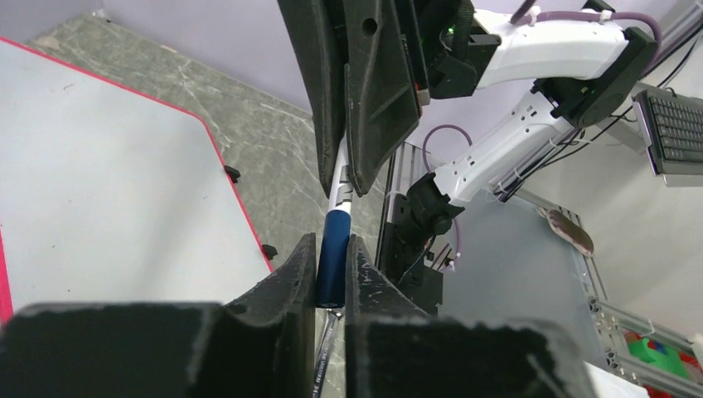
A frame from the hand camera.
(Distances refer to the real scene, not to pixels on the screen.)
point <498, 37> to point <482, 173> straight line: 239mm
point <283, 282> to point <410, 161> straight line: 782mm
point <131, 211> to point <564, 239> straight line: 951mm
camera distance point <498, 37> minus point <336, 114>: 139mm
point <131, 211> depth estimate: 380mm
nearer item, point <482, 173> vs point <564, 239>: point <482, 173>
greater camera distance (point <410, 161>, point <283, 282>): point <410, 161>
